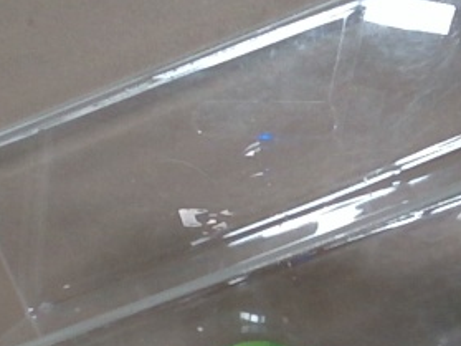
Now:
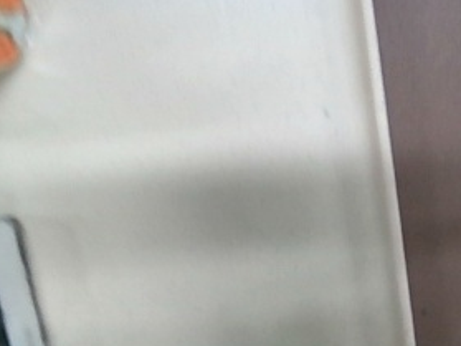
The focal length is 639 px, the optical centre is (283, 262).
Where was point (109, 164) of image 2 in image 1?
out of view
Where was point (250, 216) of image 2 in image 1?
out of view
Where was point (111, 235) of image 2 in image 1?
out of view
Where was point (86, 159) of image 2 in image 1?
out of view
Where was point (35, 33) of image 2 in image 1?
out of view
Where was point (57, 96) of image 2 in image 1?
out of view
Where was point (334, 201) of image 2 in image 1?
out of view
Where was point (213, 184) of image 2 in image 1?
out of view
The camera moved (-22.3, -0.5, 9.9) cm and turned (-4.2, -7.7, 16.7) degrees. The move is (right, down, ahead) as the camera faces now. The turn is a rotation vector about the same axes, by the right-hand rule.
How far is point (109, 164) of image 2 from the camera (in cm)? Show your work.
In image 1: out of view, so can't triangulate
Depth by eye ≈ 21.9 cm
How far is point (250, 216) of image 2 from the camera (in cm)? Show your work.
In image 1: out of view, so can't triangulate
Depth by eye ≈ 22.0 cm
